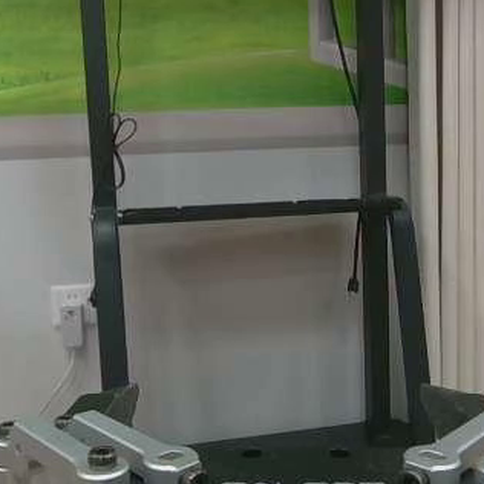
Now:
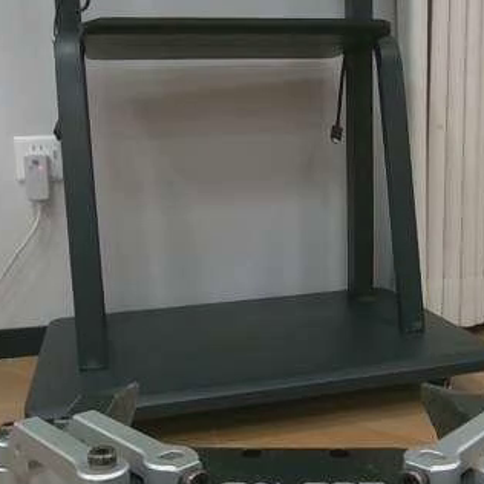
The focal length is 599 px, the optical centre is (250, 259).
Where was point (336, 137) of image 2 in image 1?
[352, 289]
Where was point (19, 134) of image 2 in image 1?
[55, 283]
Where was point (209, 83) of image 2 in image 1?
[232, 232]
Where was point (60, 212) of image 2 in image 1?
[93, 354]
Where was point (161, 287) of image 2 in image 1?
[187, 421]
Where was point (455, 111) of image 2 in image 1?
[466, 261]
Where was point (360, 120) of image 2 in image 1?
[375, 270]
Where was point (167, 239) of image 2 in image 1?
[193, 377]
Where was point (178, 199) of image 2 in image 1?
[203, 340]
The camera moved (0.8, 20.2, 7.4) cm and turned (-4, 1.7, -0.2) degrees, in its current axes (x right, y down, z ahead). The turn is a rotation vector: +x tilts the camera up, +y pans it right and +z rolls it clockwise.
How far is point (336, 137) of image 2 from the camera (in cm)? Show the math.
Match in image 1: (352, 289)
Lens distortion: small
Without the rotation = (352, 289) rotated by (4, -1.7, 0.2) degrees = (334, 247)
Disparity in y = 247 − 137 = 110 px
Pixels from centre = 247 − 259 = -12 px
Depth = (focal length × move down − pixels from centre × move ahead) ÷ disparity = (599 × 20.2 − (-12) × 7.4) ÷ 110 = (12099.8 − (-88.8)) ÷ 110 = 12188.6 ÷ 110 = 110.8 cm
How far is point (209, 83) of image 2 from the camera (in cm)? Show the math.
Match in image 1: (232, 232)
Lens distortion: small
Without the rotation = (232, 232) rotated by (4, -1.7, 0.2) degrees = (214, 190)
Disparity in y = 190 − 83 = 107 px
Pixels from centre = 190 − 259 = -69 px
Depth = (focal length × move down − pixels from centre × move ahead) ÷ disparity = (599 × 20.2 − (-69) × 7.4) ÷ 107 = (12099.8 − (-510.6)) ÷ 107 = 12610.4 ÷ 107 = 117.9 cm
